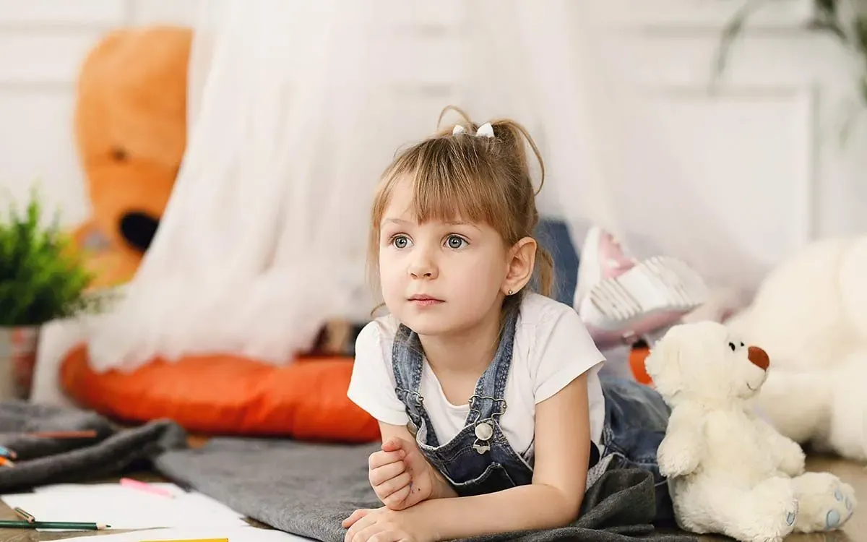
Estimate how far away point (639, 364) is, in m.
2.259
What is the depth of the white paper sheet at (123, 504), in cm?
201.3
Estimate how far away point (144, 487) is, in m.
2.113
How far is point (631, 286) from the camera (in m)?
2.149
